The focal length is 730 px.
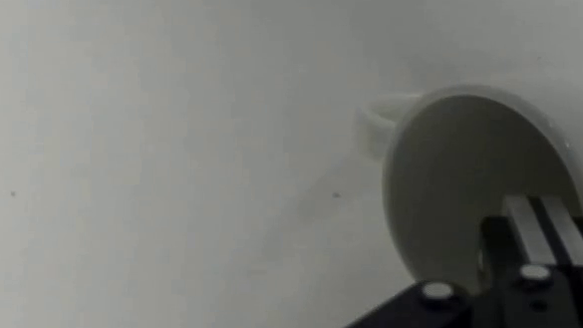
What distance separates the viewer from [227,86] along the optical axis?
0.925 feet

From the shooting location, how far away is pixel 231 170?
292 millimetres

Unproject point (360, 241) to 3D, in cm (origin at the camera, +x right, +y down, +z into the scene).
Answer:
(2.8, 3.2, 29.7)

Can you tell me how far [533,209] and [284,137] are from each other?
0.146 meters

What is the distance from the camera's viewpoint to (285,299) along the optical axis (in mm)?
308

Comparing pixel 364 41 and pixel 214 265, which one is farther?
pixel 214 265

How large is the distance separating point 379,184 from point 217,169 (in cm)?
6.3

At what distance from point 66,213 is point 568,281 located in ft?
0.762

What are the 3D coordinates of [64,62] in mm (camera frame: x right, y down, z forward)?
(-82, -38, 286)

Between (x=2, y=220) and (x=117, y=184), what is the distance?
0.048 metres

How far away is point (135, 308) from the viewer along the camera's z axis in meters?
0.316

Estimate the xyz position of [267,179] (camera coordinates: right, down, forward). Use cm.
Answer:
(-0.9, 0.6, 29.2)

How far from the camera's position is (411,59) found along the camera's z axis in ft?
0.889

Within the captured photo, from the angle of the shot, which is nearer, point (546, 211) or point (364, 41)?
point (546, 211)

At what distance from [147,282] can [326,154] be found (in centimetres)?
9.2

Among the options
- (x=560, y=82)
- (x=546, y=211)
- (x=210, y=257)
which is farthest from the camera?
(x=210, y=257)

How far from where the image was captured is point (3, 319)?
323 millimetres

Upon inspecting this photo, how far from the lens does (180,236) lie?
0.303m

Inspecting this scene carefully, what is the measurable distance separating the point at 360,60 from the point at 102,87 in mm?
97

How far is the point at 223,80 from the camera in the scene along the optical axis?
11.07 inches

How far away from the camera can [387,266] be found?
11.80 inches

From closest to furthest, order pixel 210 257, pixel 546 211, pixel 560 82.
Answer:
pixel 546 211 < pixel 560 82 < pixel 210 257

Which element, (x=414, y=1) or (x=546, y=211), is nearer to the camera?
(x=546, y=211)
